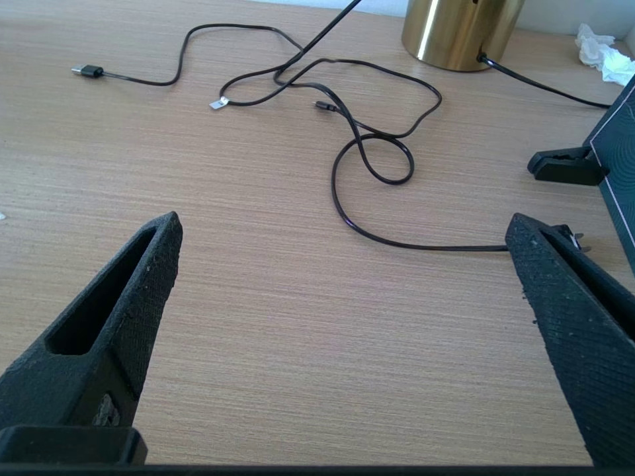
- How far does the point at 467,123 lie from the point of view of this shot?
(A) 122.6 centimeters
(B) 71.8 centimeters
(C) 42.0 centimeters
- (C) 42.0 centimeters
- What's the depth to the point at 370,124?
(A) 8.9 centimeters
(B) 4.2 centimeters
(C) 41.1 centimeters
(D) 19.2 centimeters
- (C) 41.1 centimeters
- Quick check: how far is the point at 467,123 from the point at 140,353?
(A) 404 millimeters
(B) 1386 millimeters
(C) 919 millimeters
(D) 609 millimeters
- (A) 404 millimeters
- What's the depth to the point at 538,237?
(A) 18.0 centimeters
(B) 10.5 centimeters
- (B) 10.5 centimeters
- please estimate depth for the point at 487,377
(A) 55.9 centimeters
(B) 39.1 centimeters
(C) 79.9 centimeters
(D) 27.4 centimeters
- (D) 27.4 centimeters
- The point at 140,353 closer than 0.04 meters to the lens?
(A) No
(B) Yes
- (A) No
